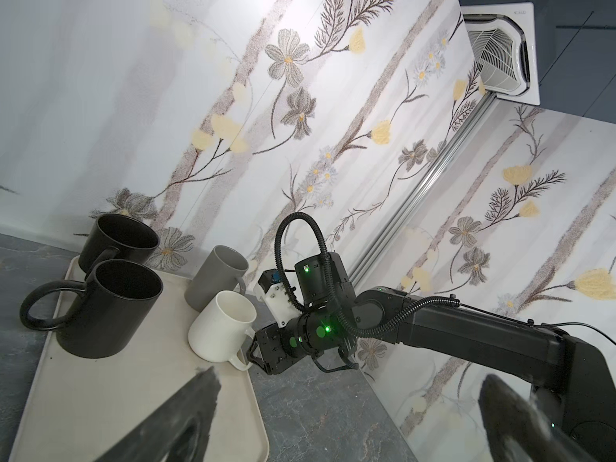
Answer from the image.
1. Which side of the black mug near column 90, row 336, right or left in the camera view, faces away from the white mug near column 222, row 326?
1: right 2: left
2
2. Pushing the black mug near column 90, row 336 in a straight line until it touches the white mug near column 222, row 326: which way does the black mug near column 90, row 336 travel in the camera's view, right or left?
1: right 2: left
1
